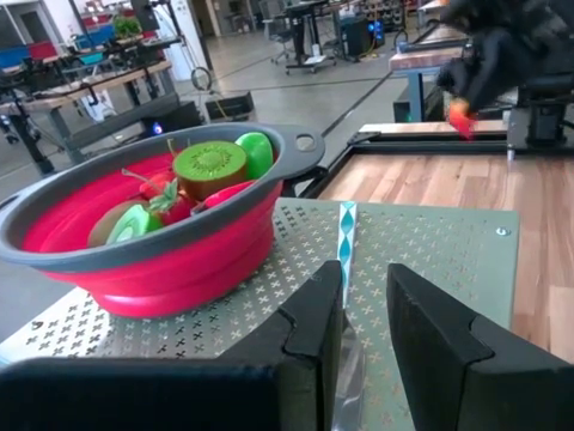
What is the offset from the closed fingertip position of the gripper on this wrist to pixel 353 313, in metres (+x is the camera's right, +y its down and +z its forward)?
(0.019, 0.039, 0.123)

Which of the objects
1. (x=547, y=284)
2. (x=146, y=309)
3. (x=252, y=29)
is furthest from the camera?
(x=252, y=29)

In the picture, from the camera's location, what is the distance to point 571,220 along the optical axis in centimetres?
47.7

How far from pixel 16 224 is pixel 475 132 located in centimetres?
77.6

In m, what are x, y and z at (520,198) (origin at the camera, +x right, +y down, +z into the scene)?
(0.355, -0.026, 0.551)

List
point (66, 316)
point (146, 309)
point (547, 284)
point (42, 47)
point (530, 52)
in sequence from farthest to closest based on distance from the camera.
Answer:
1. point (42, 47)
2. point (547, 284)
3. point (530, 52)
4. point (66, 316)
5. point (146, 309)

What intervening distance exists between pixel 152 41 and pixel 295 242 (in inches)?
148.26

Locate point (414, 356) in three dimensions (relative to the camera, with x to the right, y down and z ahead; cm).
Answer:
(2.7, 3.0, 7.9)

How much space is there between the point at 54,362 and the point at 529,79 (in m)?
0.42

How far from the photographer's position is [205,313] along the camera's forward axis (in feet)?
0.86

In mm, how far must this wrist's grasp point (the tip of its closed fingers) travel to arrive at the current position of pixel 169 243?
127

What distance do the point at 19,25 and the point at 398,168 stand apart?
13.340 ft

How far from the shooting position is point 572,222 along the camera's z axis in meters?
0.48

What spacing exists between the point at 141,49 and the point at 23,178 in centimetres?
170.6

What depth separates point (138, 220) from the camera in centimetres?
26.4

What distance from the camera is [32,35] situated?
365.9 centimetres

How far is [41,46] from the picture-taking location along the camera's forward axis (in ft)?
10.78

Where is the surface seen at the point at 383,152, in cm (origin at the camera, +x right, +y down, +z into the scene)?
(20.9, -13.6, 82.0)

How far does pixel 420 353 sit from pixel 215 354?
0.18 metres

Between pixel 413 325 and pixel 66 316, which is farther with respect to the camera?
pixel 66 316

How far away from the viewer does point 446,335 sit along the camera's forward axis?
2.50 inches

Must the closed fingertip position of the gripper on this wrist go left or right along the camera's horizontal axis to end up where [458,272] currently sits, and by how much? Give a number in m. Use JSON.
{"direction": "right", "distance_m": 0.088}

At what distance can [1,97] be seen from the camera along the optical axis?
3083 millimetres

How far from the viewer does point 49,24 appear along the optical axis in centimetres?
368.5

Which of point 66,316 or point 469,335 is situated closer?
point 469,335

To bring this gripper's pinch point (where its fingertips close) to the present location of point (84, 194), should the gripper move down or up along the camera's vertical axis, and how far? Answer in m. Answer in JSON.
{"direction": "up", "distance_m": 0.037}

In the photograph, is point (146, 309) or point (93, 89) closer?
point (146, 309)
